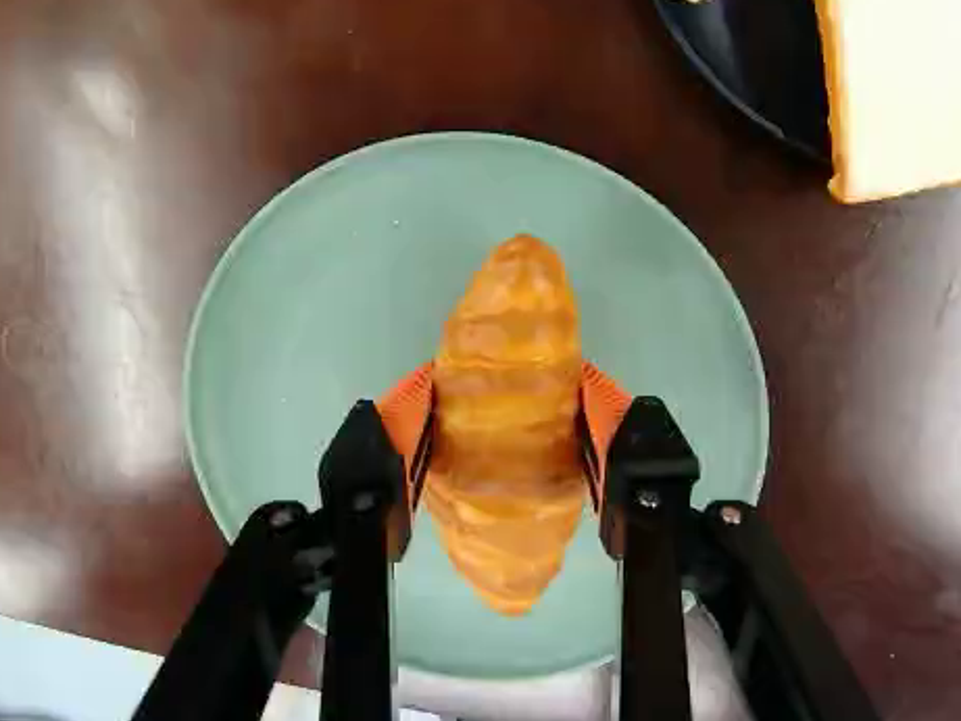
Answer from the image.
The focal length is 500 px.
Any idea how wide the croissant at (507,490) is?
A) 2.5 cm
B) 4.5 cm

B) 4.5 cm

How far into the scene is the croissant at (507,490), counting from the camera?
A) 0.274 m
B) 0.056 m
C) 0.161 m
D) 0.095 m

C) 0.161 m

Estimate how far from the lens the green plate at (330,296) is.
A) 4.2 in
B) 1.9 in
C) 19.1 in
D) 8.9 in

D) 8.9 in

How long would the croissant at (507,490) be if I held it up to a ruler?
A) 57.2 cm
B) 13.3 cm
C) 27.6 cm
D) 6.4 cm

B) 13.3 cm

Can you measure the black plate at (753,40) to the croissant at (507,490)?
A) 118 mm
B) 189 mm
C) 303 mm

B) 189 mm

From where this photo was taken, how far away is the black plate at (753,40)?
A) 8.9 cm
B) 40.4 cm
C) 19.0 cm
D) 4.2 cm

C) 19.0 cm

